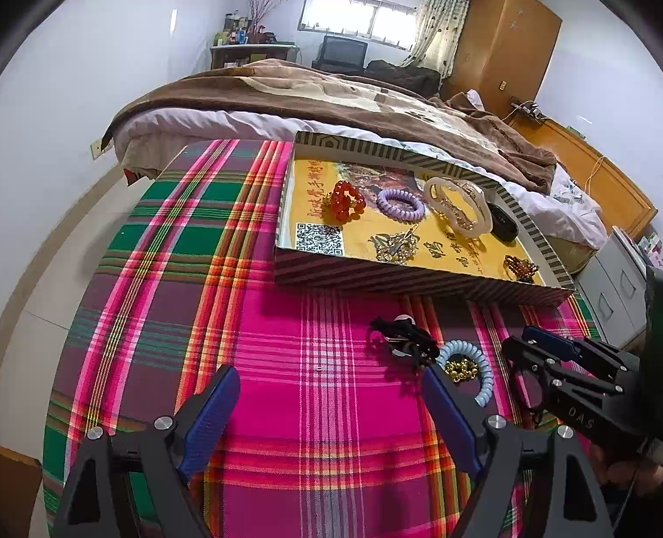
* **closer: point column 148, row 410 or point column 247, row 97:** point column 148, row 410
* **closer: point column 266, row 241 or point column 307, row 154:** point column 266, row 241
* **closer: point column 208, row 254 or point column 312, row 156:** point column 208, row 254
* **camera-to-point column 474, row 457 distance (meters):** 0.057
* **point column 247, row 97 to point column 148, row 410 straight line (meters):** 0.805
